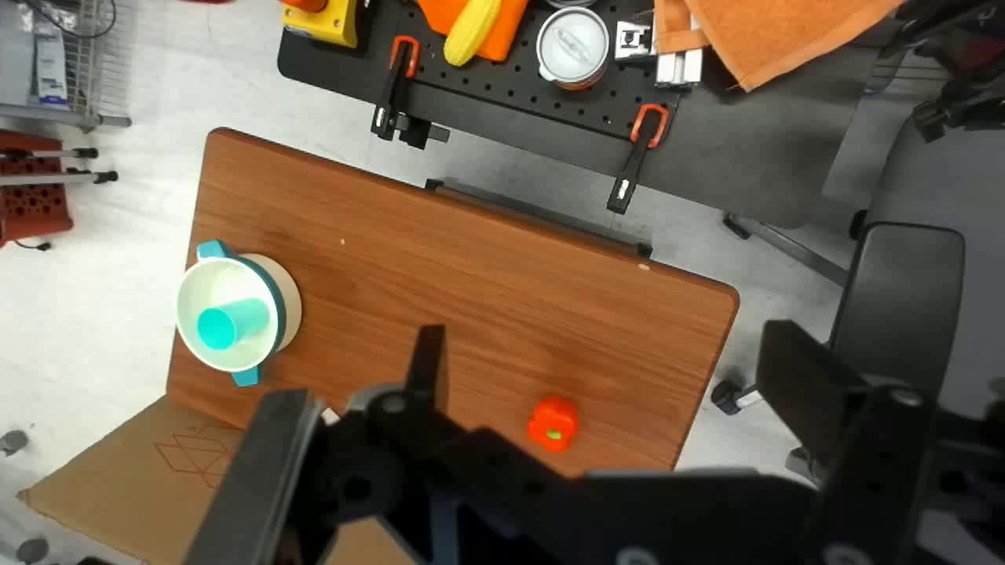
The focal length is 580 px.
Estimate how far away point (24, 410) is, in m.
1.838
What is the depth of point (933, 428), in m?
0.108
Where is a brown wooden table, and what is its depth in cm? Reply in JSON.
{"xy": [502, 298], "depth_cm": 60.5}
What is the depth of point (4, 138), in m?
1.469
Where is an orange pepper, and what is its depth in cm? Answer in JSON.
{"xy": [553, 424], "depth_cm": 57.1}
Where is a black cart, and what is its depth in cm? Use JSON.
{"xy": [502, 110], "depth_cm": 61.3}
